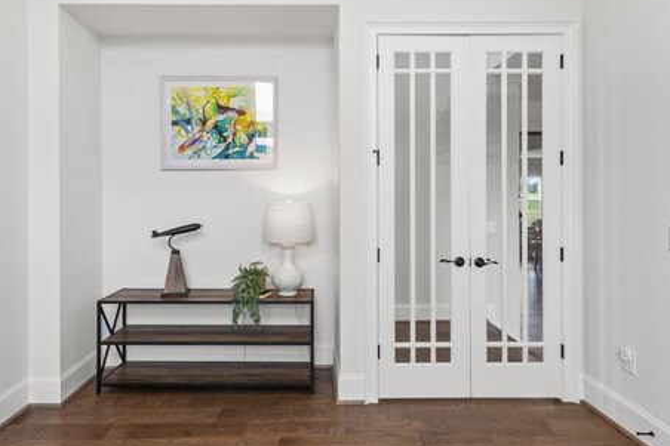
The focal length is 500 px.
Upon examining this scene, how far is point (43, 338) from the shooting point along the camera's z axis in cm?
296

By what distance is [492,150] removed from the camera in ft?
10.2

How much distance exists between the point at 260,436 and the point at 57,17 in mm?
2689

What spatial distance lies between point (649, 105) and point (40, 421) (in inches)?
143

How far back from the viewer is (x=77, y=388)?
3.20m

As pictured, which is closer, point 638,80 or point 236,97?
point 638,80

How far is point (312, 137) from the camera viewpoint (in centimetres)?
360

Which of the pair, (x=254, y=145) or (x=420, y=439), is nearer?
(x=420, y=439)

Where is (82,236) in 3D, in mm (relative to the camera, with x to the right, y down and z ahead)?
(-1684, 87, 3232)

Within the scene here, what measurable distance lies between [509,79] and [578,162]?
0.65 metres

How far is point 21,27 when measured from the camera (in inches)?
110

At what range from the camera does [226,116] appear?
3547 mm

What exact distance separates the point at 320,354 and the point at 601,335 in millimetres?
1804

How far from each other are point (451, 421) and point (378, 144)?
1.64 meters

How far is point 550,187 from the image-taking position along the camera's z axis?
313 centimetres

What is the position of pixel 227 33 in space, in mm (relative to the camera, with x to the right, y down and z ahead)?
(-763, -1343, 3426)

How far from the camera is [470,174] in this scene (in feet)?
10.2

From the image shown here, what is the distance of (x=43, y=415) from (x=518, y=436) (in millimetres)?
2645

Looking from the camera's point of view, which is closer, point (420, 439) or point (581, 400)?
point (420, 439)

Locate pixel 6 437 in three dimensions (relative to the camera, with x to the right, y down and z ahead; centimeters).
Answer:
(-173, 113, 259)

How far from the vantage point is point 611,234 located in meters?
2.86
